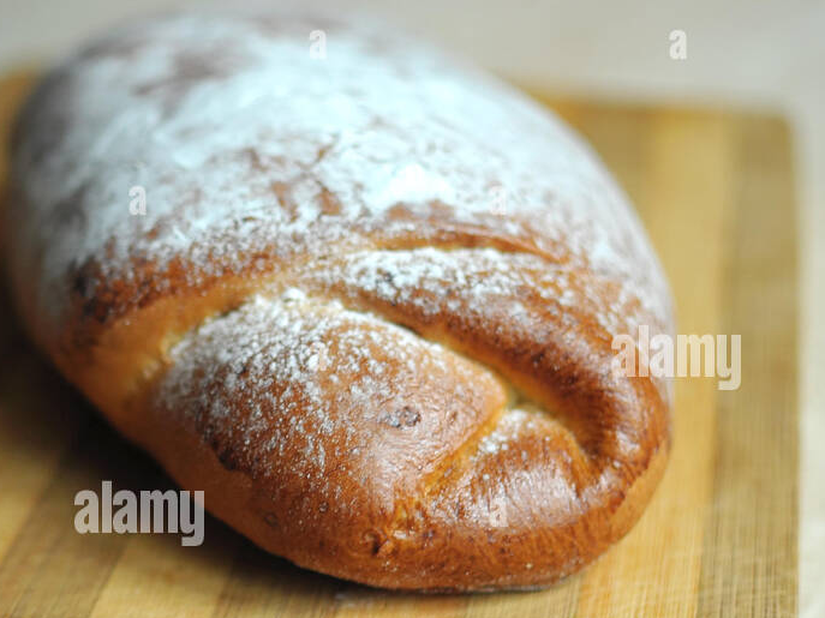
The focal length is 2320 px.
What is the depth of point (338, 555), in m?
0.40
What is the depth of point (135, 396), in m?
0.43
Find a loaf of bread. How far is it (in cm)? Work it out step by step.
Location: (342, 295)
Edge pixels: (29, 99), (652, 492)
Apparent size = sqrt((652 - 29)^2 + (492 - 99)^2) = 737 px
Actual size ≈ 13.1 cm
Depth = focal length * actual size / apparent size = 2320 * 13.1 / 737 = 41.2 cm
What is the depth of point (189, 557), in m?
0.42
